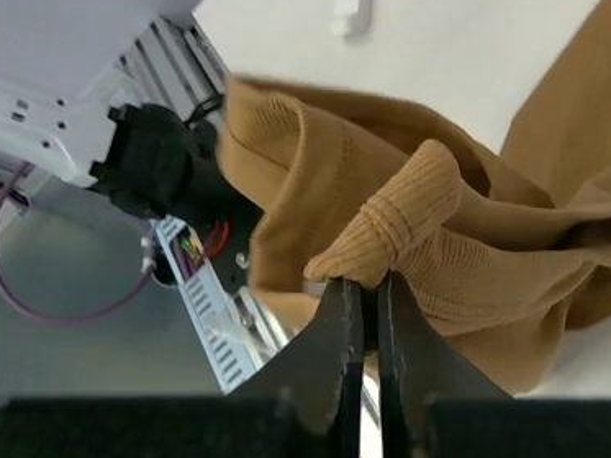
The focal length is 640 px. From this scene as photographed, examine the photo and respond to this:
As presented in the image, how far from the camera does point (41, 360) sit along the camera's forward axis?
0.757 meters

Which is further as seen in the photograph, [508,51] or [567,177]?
[508,51]

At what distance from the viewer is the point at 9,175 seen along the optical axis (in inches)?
35.63

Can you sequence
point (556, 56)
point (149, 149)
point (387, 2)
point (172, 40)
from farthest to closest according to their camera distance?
point (172, 40), point (387, 2), point (149, 149), point (556, 56)

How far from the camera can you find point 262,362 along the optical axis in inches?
22.21

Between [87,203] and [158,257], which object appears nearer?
[158,257]

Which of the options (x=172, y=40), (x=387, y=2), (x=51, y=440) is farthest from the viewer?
(x=172, y=40)

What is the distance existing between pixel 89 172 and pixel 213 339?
19.0cm

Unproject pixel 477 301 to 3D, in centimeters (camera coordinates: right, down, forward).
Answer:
(4.8, 2.0, 17.7)

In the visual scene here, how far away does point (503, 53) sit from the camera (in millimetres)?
508

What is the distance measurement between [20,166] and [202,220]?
0.371 meters

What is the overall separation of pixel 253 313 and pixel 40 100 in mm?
246

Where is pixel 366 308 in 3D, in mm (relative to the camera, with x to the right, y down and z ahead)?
(12, 15, 123)

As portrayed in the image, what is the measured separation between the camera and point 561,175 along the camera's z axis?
432 millimetres

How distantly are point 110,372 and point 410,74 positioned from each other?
42.2 cm

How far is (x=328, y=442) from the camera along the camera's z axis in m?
0.043

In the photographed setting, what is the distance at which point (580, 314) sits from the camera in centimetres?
40.0

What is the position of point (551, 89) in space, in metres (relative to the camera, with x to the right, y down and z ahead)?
(0.181, -0.103, 0.452)

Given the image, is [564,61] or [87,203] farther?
[87,203]

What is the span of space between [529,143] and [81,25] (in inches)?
22.92

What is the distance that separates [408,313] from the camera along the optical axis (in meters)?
0.109

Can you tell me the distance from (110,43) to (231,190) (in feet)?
1.112

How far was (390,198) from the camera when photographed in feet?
0.449
